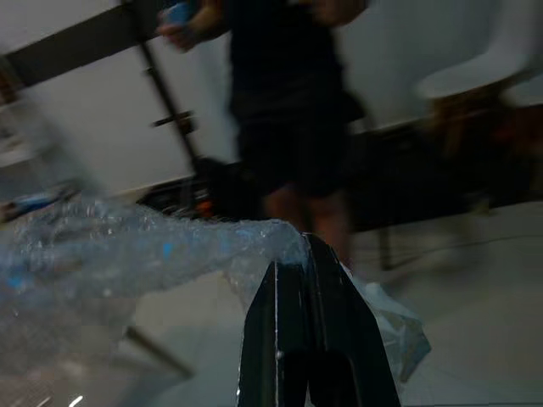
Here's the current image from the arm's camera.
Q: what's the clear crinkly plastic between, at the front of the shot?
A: the gripper's jaws
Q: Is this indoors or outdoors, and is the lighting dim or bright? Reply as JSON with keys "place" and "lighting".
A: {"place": "indoors", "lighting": "dim"}
Q: Give me the range from the camera to the point at <152, 232>. Tell me briefly.
A: Somewhere near 128 mm.
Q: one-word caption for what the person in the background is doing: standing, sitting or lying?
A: Standing
